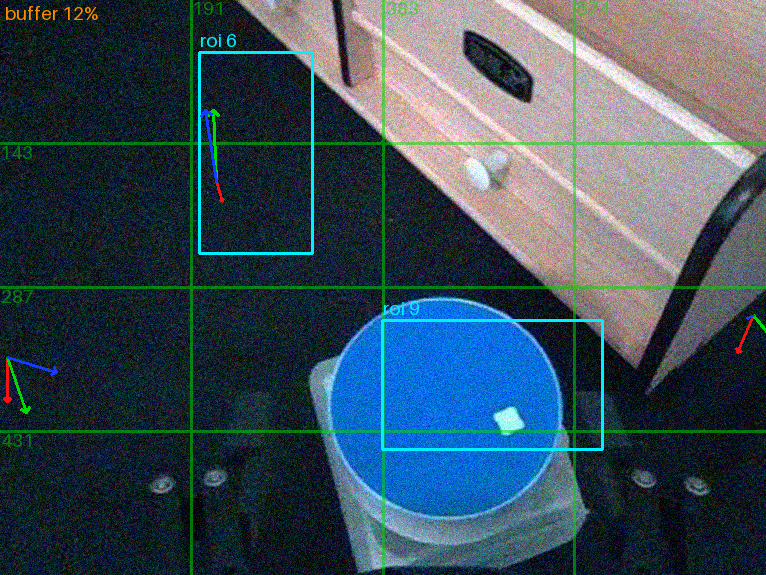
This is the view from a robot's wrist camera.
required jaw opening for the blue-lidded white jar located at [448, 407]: 52 millimetres.
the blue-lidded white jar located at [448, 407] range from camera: 170 millimetres.
